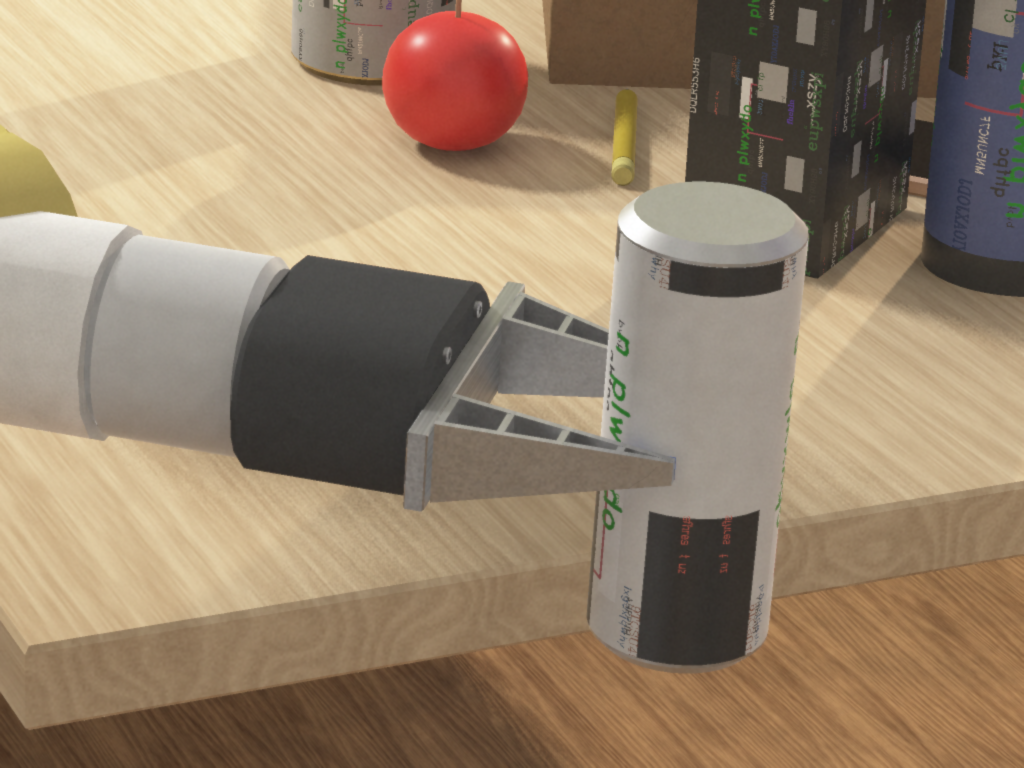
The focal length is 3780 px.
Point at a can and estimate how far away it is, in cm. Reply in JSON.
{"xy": [703, 412], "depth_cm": 104.5}
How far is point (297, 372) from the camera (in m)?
1.059
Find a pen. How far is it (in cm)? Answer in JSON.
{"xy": [624, 137], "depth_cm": 160.1}
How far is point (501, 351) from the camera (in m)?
1.113
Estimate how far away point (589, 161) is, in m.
1.599
